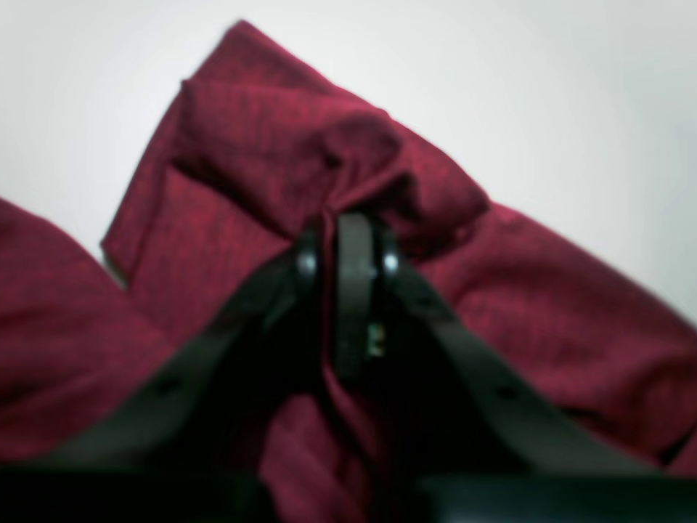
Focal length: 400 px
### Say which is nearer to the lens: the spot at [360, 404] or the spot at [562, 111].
the spot at [360, 404]

